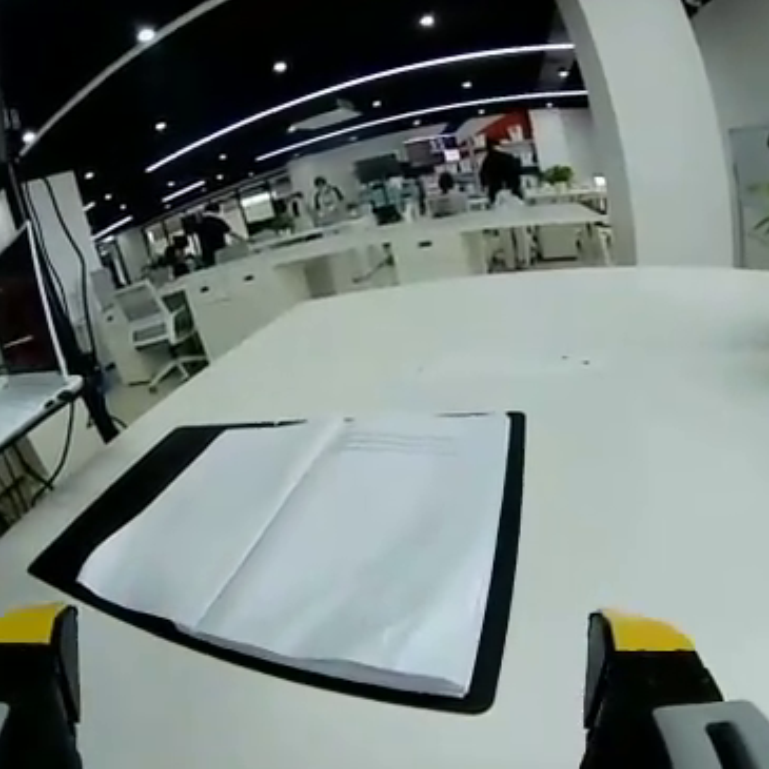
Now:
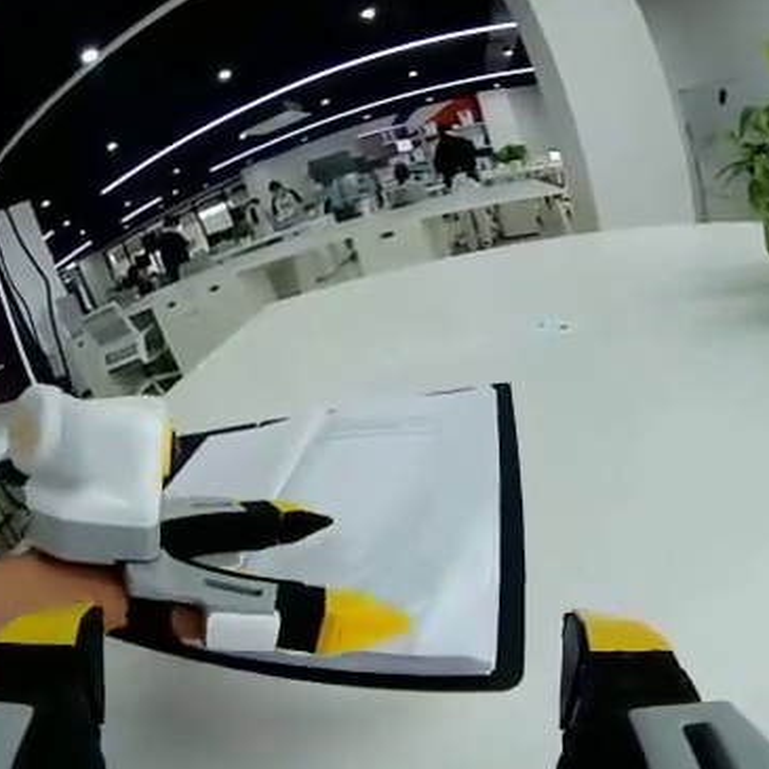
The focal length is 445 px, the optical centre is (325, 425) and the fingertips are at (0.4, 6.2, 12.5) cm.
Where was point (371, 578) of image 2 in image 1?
[366, 590]
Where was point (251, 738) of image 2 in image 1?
[236, 728]
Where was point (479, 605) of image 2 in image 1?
[462, 628]
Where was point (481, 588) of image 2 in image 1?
[467, 612]
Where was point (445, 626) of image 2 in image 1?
[427, 645]
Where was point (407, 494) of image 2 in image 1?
[411, 511]
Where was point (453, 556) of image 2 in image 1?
[445, 577]
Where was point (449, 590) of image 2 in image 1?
[437, 611]
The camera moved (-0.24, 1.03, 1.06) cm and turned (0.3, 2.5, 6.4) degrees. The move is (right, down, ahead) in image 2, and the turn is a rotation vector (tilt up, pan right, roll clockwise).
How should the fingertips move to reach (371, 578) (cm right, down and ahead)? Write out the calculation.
Match in image 1: (366, 590)
Lens distortion: small
Corrected for the turn = (366, 590) rotated by (-0.3, -2.5, -6.4) degrees = (365, 587)
Disparity in y = 587 - 578 = 9 px, too small to triangulate
Estimated depth ~ 27.0 cm
Right of the camera ~ 3.0 cm
Down from the camera ~ 9.7 cm
Offset = (right, down, depth) - fingertips = (3.0, 9.7, 27.0) - (0.4, 6.2, 12.5) = (2.6, 3.5, 14.5) cm
If I closed now, would that point be between the fingertips? no
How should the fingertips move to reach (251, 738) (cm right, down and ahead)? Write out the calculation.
Match in image 1: (236, 728)
Lens distortion: too large to triangulate
Estimated depth ~ 20.5 cm
Right of the camera ~ -4.2 cm
Down from the camera ~ 17.8 cm
Offset = (right, down, depth) - fingertips = (-4.2, 17.8, 20.5) - (0.4, 6.2, 12.5) = (-4.6, 11.6, 8.0) cm
If I closed now, would that point be between the fingertips? no
